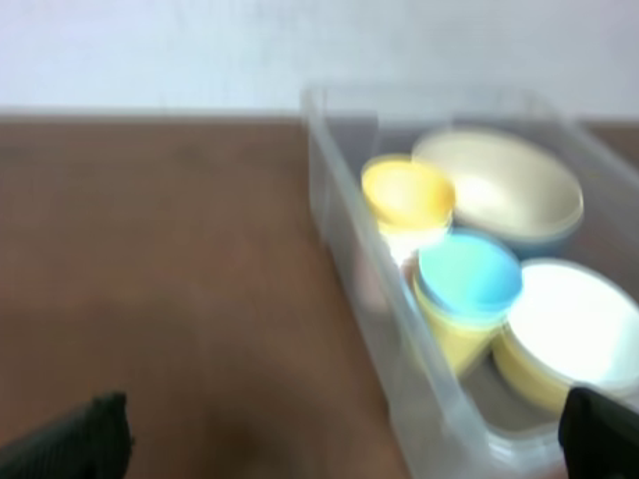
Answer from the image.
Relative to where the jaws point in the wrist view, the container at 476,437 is 9 cm down.
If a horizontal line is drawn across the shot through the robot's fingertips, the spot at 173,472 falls below it.
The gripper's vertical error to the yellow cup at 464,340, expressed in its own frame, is 12 cm down.
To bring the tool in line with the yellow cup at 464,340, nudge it right.
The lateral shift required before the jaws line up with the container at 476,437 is 7 cm to the right.
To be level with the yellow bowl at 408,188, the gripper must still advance 27 cm.
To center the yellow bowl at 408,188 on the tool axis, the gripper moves 6 cm to the right and 4 cm down.
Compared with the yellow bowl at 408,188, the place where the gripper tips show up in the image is lower.
